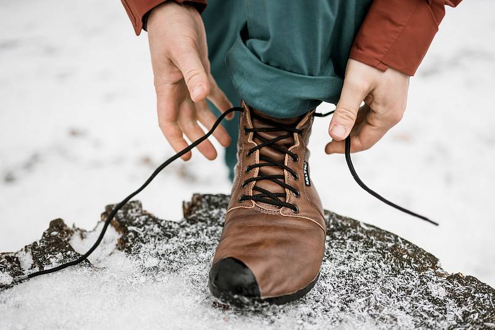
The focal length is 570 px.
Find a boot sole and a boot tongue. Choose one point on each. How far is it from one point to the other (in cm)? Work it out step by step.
Boot sole: at (258, 300), depth ≈ 51.3 cm
Boot tongue: at (272, 151), depth ≈ 62.9 cm
Difference across the image ≈ 13.8 cm
Depth difference = 62.9 − 51.3 = 11.6 cm
Distance = √(difference across the image² + depth difference²) = √(13.8² + 11.6²) = 18.0 cm
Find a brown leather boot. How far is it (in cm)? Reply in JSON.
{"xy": [270, 215], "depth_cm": 58.1}
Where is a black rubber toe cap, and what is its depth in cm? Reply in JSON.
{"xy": [234, 278], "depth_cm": 50.9}
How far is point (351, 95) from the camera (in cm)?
55.5
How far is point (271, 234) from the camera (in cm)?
55.8
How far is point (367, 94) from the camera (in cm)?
56.9
